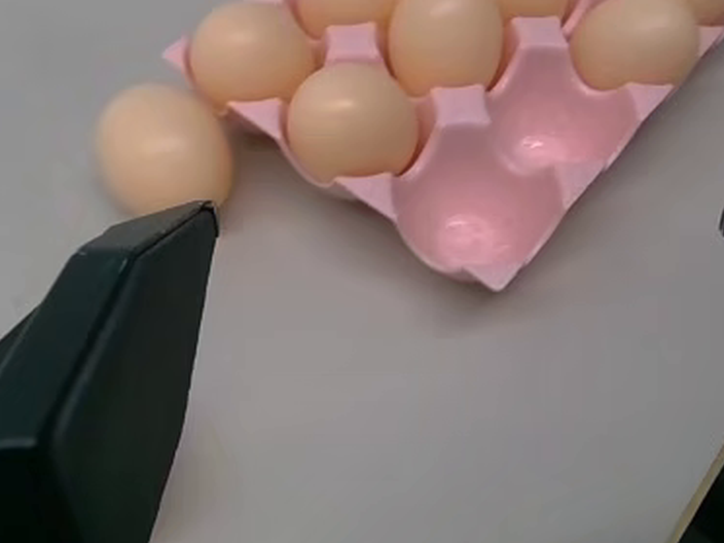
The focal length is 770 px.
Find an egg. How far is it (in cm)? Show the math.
Position in the image: (353, 125)
Endpoints: (287, 129), (414, 111)
Size in the image = sqrt((414 - 287)**2 + (129 - 111)**2) = 128 px
Actual size ~ 3.8 cm
Distance from the camera = focal length * actual size / size in the image = 770 * 3.8 / 128 = 22.9 cm
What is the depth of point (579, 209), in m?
0.257
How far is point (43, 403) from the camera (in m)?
0.061
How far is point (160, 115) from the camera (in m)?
0.221
